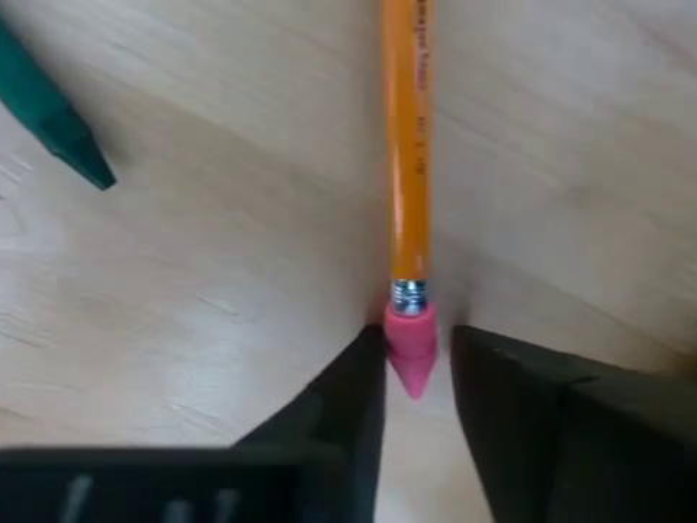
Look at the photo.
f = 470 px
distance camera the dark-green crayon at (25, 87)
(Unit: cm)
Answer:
7.8 centimetres
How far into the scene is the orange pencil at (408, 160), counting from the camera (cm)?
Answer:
7.7 centimetres
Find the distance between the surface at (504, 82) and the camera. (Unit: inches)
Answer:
2.9 inches
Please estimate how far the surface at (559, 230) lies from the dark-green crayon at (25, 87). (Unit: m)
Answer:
0.094 metres
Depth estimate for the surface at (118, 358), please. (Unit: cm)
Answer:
10.9 centimetres
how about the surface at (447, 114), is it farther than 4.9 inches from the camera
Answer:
no
